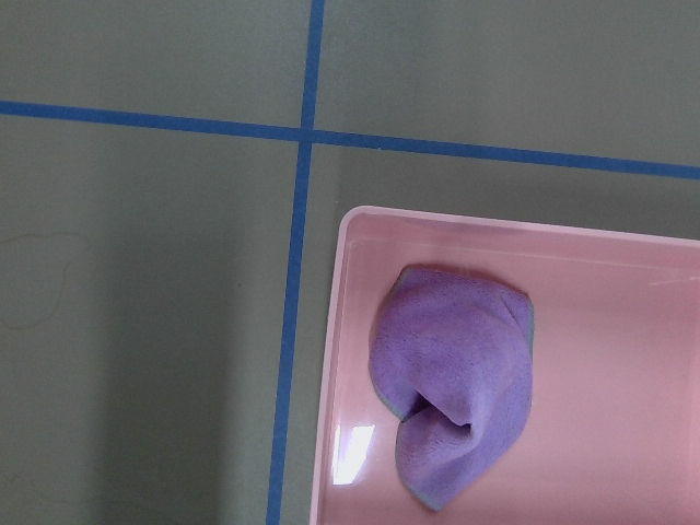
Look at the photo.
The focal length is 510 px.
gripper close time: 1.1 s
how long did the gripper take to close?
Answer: The gripper took 1.1 s to close.
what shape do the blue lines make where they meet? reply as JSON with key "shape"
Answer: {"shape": "cross"}
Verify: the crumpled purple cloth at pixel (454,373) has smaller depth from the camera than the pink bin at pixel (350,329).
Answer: yep
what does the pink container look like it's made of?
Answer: It looks like smooth, shiny plastic.
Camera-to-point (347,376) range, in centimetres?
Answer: 38.1 centimeters
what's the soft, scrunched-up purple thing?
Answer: a small cloth
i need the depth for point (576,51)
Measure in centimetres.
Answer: 39.8 centimeters
